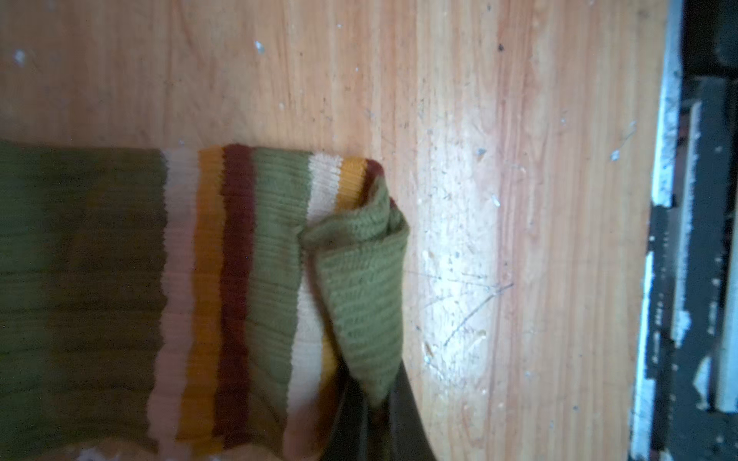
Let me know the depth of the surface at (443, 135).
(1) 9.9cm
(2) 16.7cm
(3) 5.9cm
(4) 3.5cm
(1)
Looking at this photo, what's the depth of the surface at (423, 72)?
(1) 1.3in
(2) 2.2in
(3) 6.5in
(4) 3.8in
(4)
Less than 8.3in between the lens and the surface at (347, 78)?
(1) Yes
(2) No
(1)
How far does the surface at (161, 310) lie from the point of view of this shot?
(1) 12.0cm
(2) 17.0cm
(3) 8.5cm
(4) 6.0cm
(3)
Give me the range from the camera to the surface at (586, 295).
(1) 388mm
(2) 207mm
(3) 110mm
(3)
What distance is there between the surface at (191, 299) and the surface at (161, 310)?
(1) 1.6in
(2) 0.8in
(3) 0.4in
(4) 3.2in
(3)
